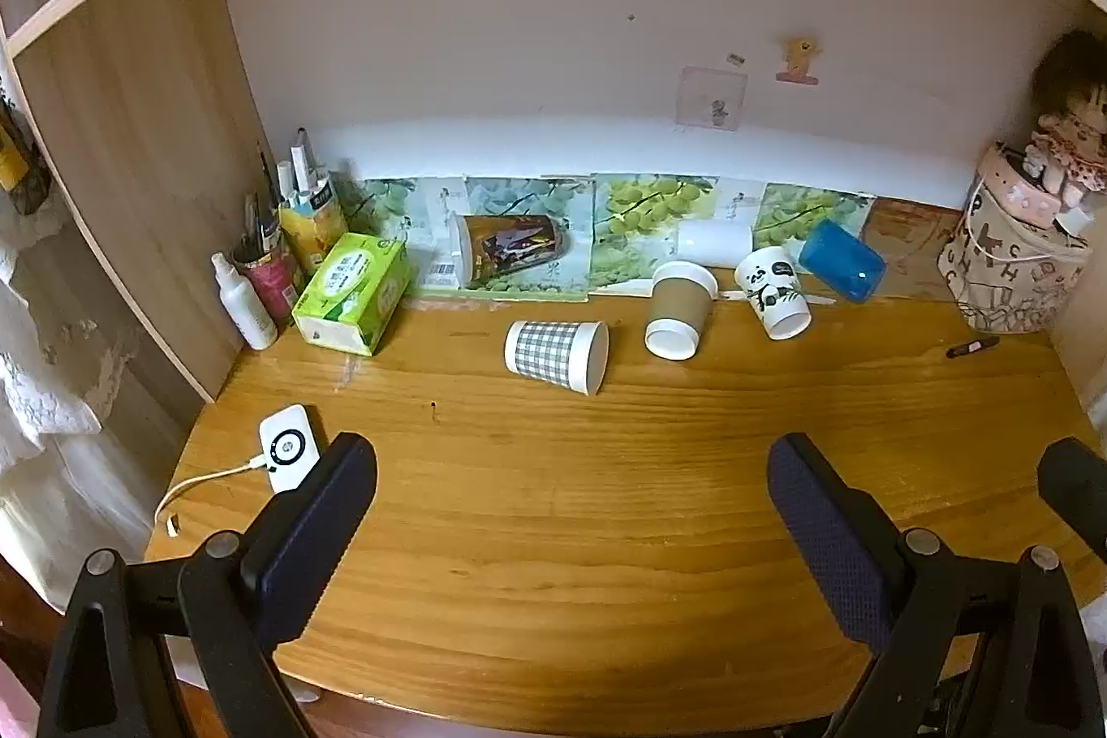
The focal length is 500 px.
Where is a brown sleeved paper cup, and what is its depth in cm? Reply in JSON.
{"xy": [678, 310], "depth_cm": 48.2}
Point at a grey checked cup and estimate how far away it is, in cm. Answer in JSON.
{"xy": [556, 355], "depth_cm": 44.8}
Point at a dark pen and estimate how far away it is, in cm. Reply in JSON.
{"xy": [971, 346], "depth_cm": 47.6}
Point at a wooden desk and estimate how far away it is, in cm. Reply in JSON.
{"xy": [565, 526], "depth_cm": 38.6}
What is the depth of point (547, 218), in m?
0.588
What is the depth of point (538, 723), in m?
0.267
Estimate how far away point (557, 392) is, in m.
0.483
